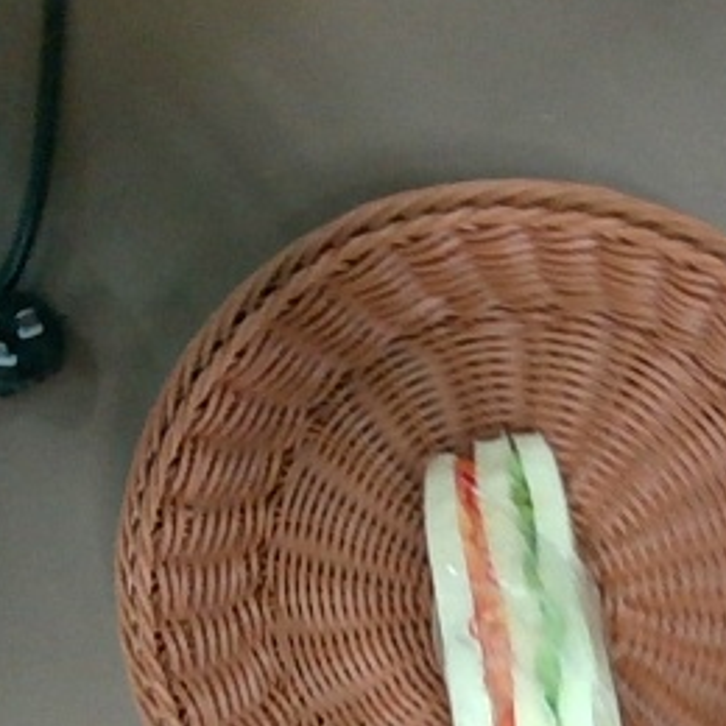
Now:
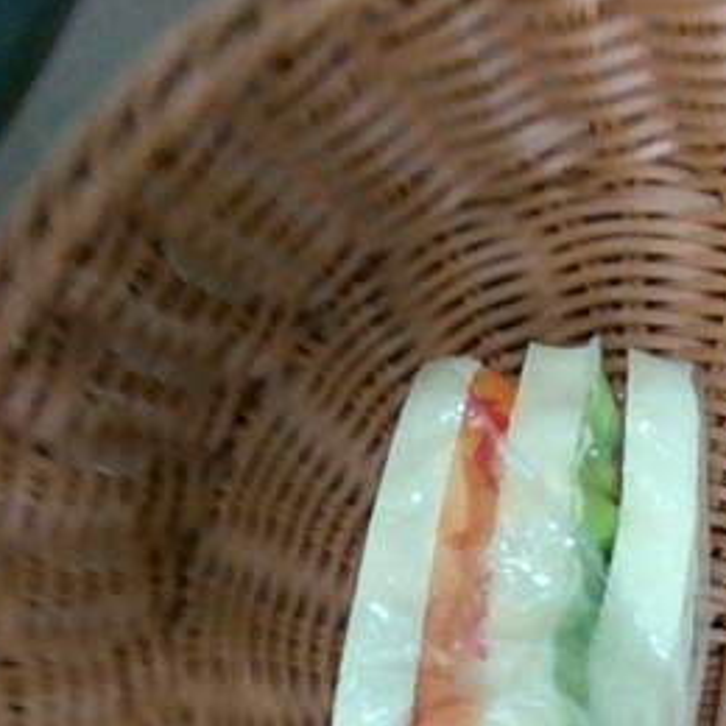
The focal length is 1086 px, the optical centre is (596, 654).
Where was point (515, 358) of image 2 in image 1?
[430, 423]
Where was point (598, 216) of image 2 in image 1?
[464, 341]
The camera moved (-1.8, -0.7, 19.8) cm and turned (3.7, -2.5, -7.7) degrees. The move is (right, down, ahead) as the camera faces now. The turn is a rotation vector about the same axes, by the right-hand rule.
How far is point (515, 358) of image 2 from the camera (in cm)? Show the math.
Same point in image 1: (430, 423)
Lens distortion: small
Without the rotation = (430, 423) rotated by (-3.7, 2.5, 7.7) degrees = (507, 480)
Shift in y = 480 - 358 = 122 px
Pixels from centre = 480 - 654 = -174 px
Depth = (focal length * move down - pixels from centre * move ahead) / shift = (1086 * (-0.7) - (-174) * 19.8) / 122 = (-760.2 - (-3445.2)) / 122 = 2685 / 122 = 22.0 cm
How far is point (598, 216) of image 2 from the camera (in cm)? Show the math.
Same point in image 1: (464, 341)
Lens distortion: small
Without the rotation = (464, 341) rotated by (-3.7, 2.5, 7.7) degrees = (551, 405)
Shift in y = 405 - 216 = 189 px
Pixels from centre = 405 - 654 = -249 px
Depth = (focal length * move down - pixels from centre * move ahead) / shift = (1086 * (-0.7) - (-249) * 19.8) / 189 = (-760.2 - (-4930.2)) / 189 = 4170 / 189 = 22.1 cm
